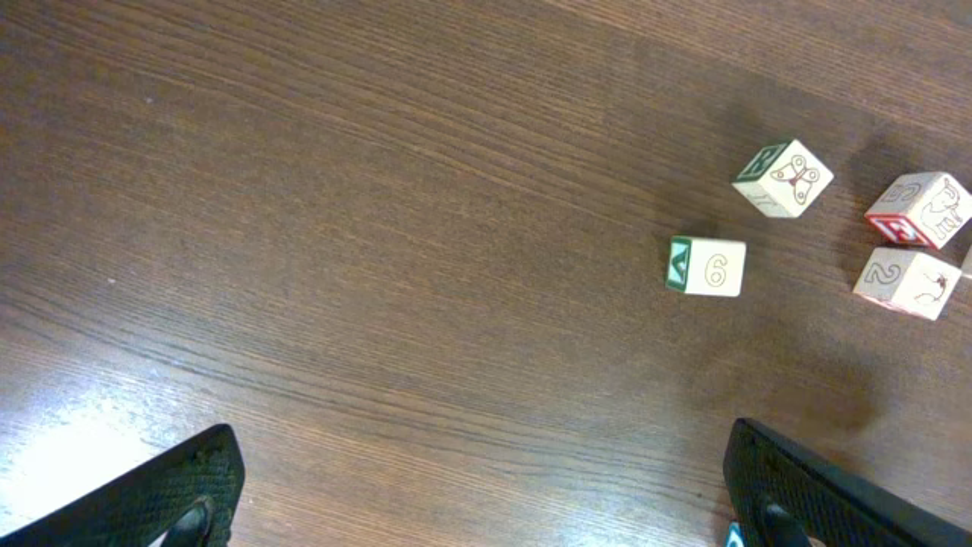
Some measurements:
To sit at the horizontal centre of the frame, the pale block at pixel (905, 281) should move left.
The direction the green-faced cube at pixel (781, 181) must move sideways to be horizontally centred in the image is left.
In this shot, the vertical image direction of the green-faced cube at pixel (781, 181) with respect to the pale block at pixel (905, 281) is up.
